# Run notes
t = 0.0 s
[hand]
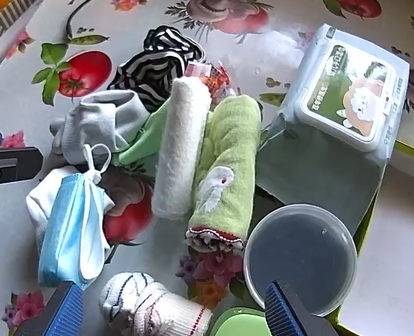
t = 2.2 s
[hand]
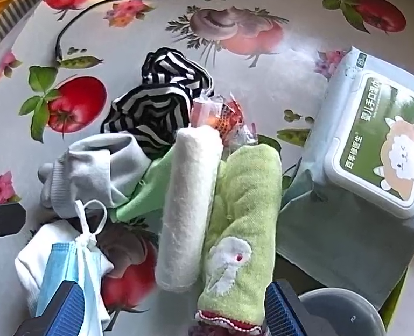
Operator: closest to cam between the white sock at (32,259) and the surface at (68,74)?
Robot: The white sock at (32,259).
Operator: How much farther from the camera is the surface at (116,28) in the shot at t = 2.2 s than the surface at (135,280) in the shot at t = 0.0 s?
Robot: 129 mm.
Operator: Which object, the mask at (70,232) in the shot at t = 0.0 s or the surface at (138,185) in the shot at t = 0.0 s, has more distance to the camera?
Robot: The surface at (138,185) in the shot at t = 0.0 s.
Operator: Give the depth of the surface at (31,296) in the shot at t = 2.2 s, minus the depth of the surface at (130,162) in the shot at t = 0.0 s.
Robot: -76 mm.
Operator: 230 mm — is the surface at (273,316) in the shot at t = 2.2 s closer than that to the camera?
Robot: Yes.
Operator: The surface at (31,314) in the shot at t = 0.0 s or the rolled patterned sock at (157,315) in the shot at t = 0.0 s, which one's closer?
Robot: The rolled patterned sock at (157,315) in the shot at t = 0.0 s.
